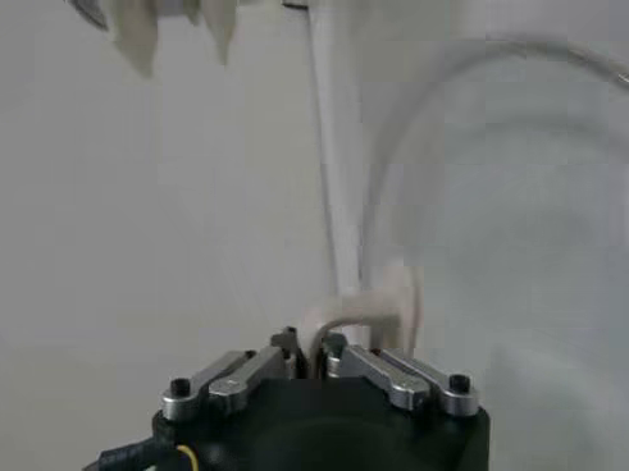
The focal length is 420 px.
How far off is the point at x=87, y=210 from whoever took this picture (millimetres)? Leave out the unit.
558
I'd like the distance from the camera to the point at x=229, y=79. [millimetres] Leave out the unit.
598
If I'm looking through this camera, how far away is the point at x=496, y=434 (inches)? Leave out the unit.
9.8
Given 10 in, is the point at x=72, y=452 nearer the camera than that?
no
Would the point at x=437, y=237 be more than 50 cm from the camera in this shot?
no
